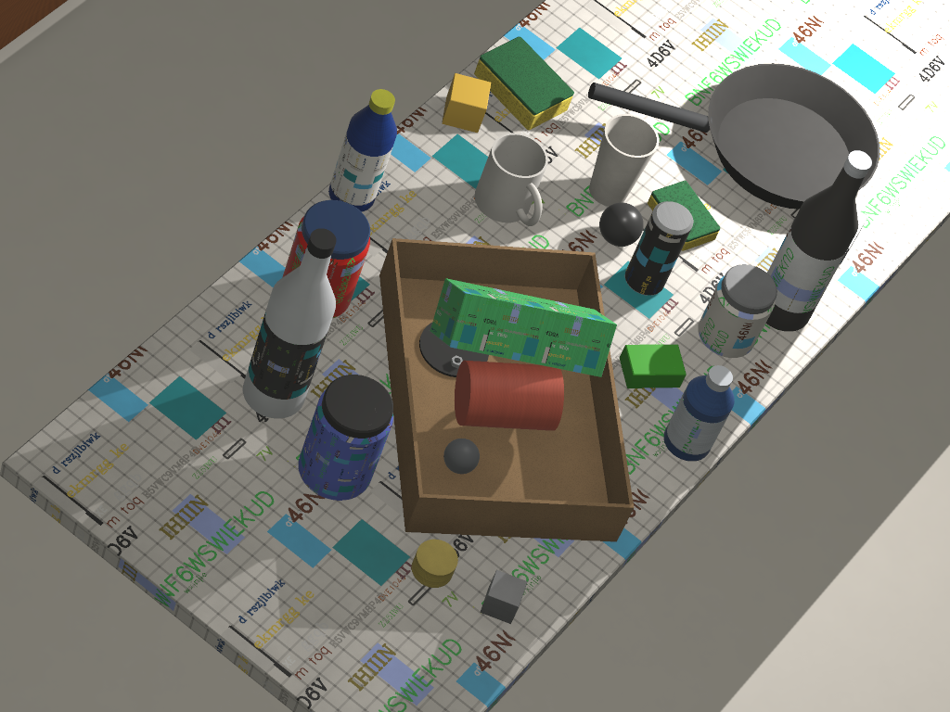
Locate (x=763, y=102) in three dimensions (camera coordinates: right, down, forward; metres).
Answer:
(0.392, -0.344, 4.144)

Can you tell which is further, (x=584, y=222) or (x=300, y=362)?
(x=584, y=222)

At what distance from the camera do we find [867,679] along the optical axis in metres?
4.49

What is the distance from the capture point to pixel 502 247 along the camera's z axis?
3787 mm

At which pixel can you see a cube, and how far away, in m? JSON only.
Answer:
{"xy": [504, 596], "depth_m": 3.526}

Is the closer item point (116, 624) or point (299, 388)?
point (299, 388)

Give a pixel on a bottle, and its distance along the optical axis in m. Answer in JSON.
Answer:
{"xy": [292, 334], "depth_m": 3.514}

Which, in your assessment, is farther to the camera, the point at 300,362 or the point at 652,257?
the point at 652,257

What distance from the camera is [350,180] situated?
150.26 inches

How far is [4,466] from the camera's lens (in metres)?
3.52

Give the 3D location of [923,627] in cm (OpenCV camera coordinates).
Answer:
(67.0, 40.6, 457.1)

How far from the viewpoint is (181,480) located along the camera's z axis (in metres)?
3.56

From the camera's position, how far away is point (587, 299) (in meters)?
3.82

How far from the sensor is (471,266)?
3809mm

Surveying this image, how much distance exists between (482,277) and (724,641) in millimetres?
894

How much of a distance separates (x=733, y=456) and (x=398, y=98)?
0.82 meters

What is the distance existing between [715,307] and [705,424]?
0.626ft

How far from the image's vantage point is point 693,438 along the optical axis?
12.198 ft

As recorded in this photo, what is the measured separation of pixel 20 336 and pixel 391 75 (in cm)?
83.5
